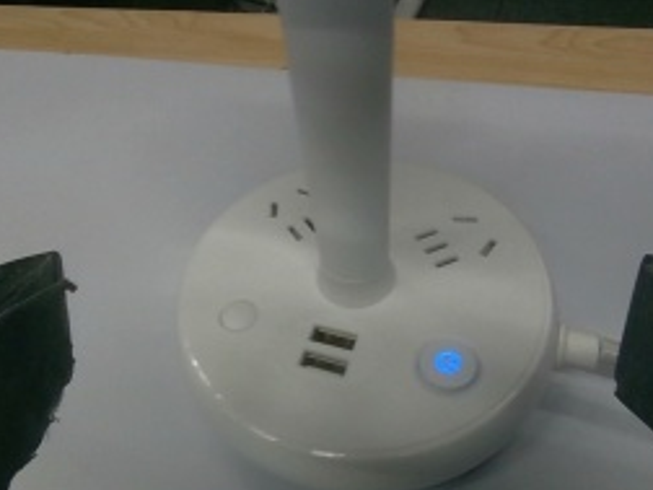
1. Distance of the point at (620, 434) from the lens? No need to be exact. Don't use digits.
Seven inches.
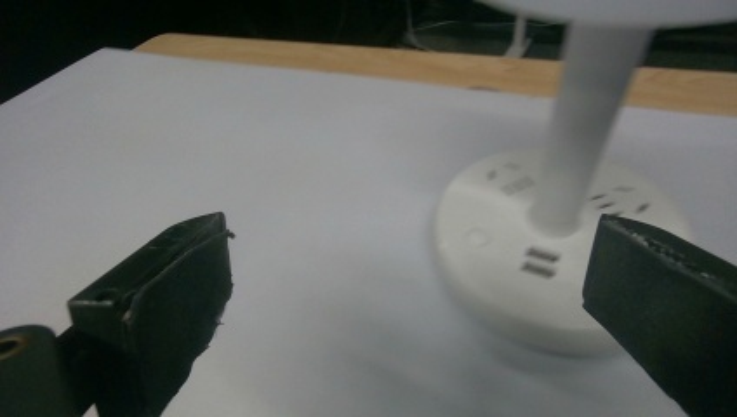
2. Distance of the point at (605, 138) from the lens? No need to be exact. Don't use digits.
Six inches.
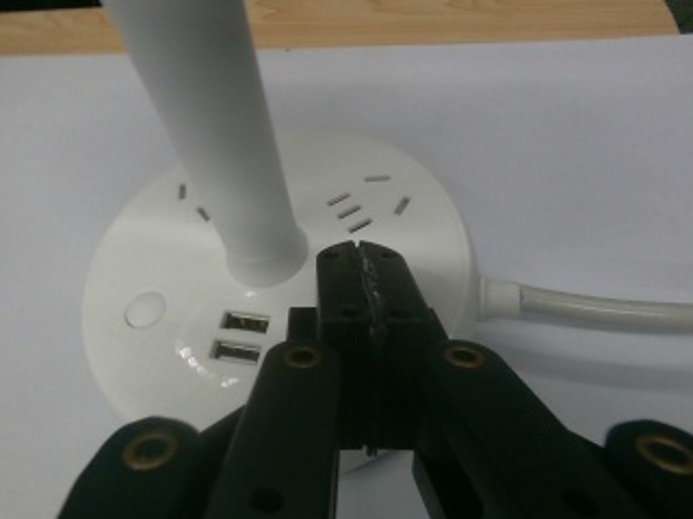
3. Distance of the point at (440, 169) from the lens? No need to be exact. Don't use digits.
Eight inches.
